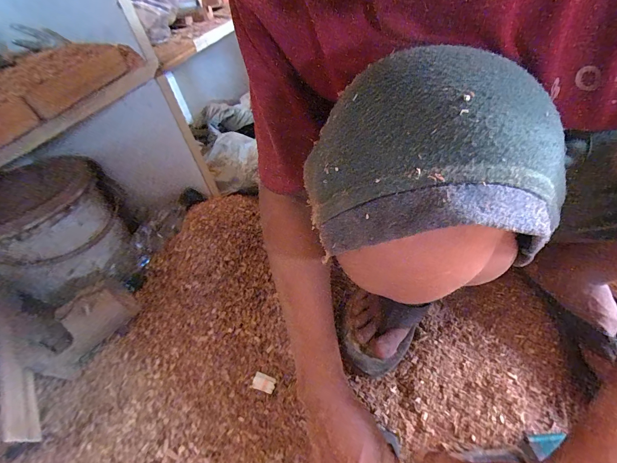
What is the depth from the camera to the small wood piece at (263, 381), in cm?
40.6
